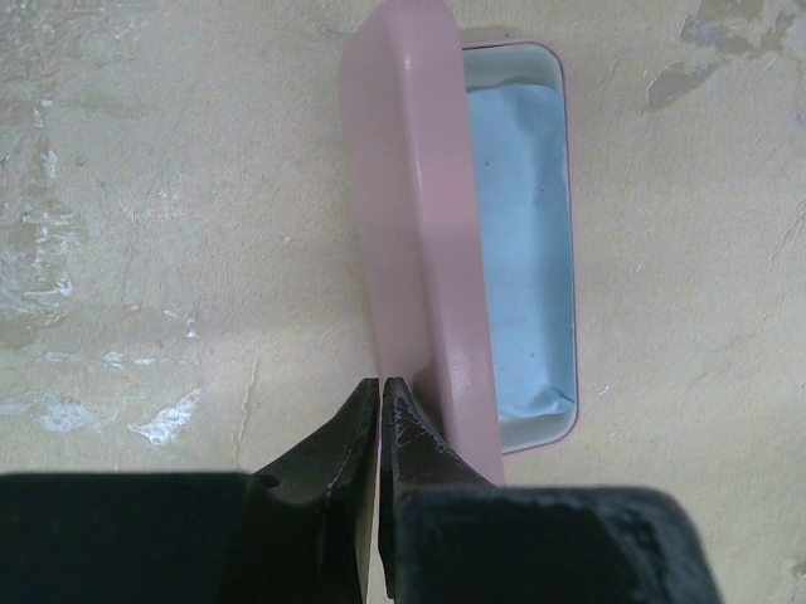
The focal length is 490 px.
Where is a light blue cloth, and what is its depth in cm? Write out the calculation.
Location: (523, 240)
Edge pixels: (514, 85), (543, 415)
Apparent size = √((543 - 514)² + (415 - 85)²) = 331 px
True size ≈ 13.6 cm
Distance = focal length × true size / apparent size = 490 × 13.6 / 331 = 20.1 cm
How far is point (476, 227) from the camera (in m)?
0.111
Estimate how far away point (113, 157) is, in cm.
16.7
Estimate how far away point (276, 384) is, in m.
0.199
